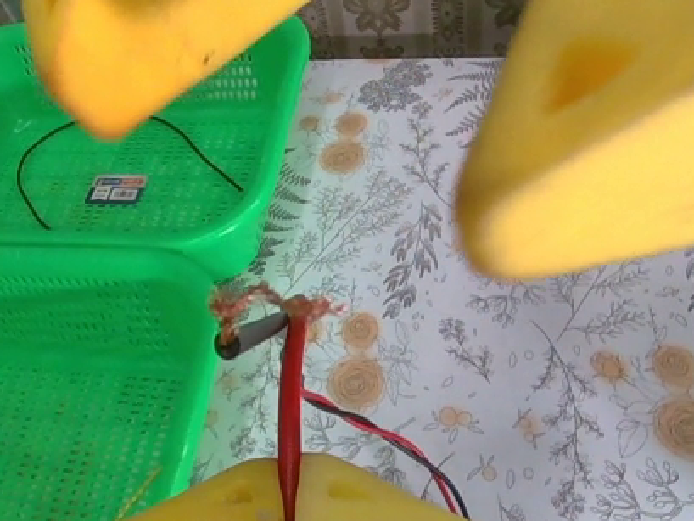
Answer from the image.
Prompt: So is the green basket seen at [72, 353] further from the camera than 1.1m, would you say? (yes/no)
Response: No.

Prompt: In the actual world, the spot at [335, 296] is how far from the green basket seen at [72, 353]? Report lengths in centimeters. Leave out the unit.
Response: 20.6

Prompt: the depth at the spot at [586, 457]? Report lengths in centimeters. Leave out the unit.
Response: 41.0

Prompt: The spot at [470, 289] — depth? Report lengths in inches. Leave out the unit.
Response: 19.2

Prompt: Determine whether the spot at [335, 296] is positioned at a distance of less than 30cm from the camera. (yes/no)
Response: No.

